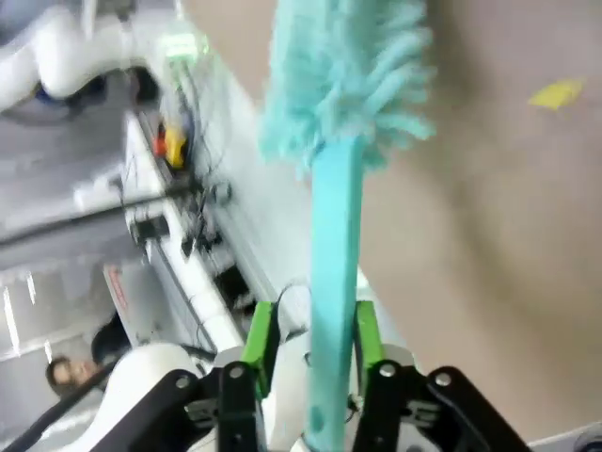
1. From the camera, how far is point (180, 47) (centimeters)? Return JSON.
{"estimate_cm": 70.6}
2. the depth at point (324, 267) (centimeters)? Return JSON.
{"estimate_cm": 13.2}
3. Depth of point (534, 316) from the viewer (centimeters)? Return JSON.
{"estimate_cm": 21.0}
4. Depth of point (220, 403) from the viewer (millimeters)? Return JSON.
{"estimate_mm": 86}
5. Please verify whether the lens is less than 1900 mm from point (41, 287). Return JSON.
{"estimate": false}
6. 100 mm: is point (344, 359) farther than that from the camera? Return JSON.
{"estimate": true}
